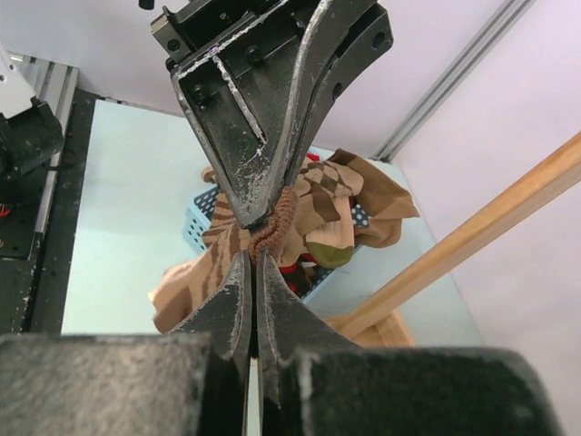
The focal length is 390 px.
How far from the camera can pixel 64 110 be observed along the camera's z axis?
24.48 inches

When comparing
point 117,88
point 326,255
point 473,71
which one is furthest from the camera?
point 473,71

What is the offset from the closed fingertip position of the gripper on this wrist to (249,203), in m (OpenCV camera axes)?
(-0.002, -0.023, 0.004)

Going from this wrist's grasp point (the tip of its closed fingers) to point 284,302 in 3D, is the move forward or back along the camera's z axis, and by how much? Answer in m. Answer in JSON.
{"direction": "back", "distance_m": 0.054}

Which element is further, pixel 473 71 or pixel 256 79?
pixel 473 71

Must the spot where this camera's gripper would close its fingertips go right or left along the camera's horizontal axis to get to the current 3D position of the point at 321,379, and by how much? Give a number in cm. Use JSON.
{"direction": "right", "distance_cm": 1.7}

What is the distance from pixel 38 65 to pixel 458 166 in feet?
2.727

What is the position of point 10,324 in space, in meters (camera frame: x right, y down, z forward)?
(-0.311, 0.119, 0.407)

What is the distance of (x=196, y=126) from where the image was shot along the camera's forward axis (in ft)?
0.546

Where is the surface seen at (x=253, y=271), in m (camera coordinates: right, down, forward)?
(-0.012, 0.017, 0.125)

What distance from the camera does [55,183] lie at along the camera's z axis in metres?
0.542

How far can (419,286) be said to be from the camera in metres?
0.445

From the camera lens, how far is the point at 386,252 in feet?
2.556

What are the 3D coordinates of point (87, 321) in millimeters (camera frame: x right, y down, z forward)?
(-245, 124, 451)

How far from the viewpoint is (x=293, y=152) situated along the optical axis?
6.35 inches

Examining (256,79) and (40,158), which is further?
(40,158)

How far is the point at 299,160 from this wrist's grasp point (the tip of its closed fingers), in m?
0.047

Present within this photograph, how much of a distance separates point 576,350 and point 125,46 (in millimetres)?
887

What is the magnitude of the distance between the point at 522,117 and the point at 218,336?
2.679 ft

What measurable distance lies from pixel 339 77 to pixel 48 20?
0.664 meters

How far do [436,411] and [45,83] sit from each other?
78.5 cm

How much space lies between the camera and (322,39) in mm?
162

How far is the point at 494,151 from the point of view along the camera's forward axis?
780 mm

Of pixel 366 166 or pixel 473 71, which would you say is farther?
pixel 473 71

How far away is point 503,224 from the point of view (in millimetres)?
348

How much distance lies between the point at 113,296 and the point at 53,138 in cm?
20.5

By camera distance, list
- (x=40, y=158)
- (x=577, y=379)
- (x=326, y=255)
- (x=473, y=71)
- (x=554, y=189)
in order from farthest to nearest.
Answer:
(x=473, y=71) → (x=577, y=379) → (x=326, y=255) → (x=40, y=158) → (x=554, y=189)
